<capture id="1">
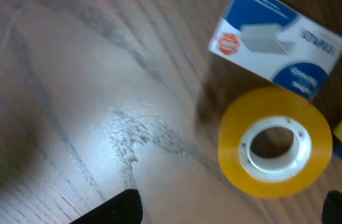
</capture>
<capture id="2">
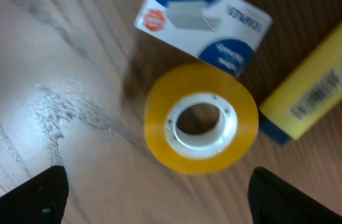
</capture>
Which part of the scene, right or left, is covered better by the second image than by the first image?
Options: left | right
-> right
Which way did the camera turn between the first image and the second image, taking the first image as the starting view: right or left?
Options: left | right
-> right
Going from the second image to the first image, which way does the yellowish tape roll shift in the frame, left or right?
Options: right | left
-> right
